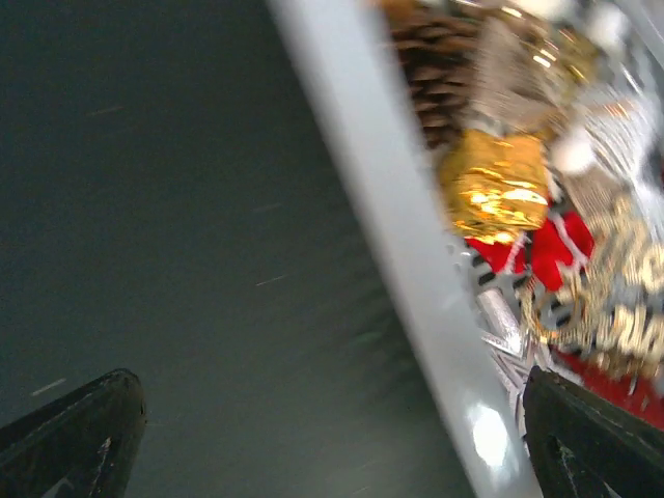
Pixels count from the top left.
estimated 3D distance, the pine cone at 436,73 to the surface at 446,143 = 0.030 meters
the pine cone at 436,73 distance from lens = 0.174 meters
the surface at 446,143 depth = 0.176 meters
